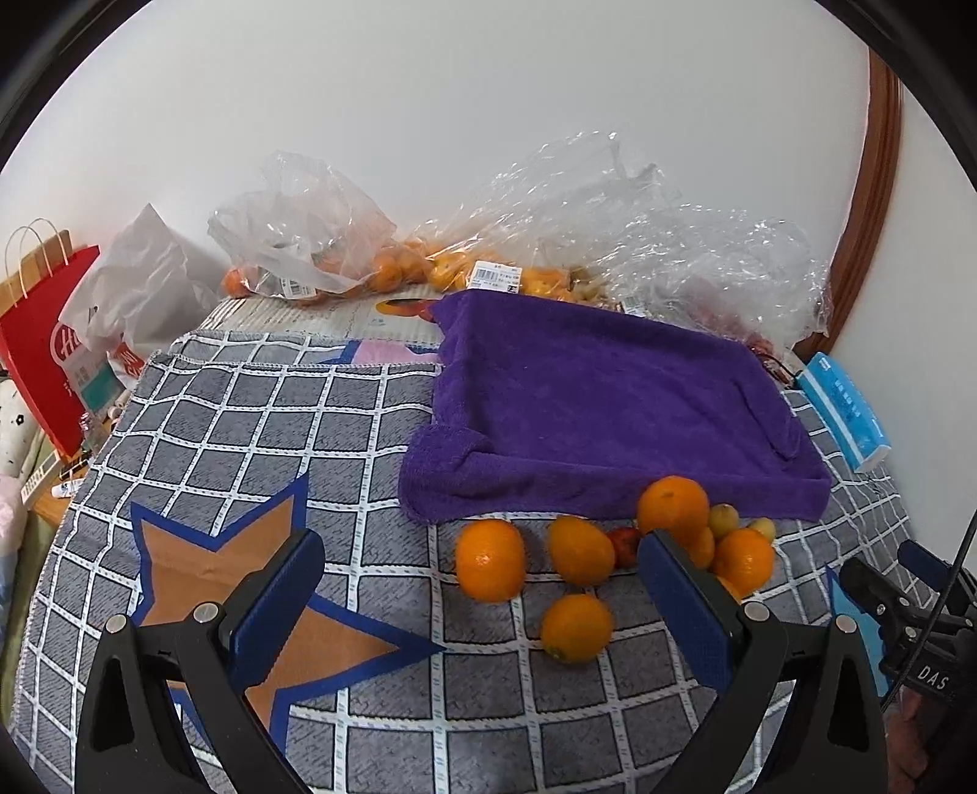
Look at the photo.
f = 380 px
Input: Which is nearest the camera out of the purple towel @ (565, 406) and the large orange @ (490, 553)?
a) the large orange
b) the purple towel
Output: a)
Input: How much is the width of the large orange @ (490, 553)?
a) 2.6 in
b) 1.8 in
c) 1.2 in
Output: c)
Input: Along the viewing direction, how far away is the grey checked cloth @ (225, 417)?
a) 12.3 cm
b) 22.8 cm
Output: b)
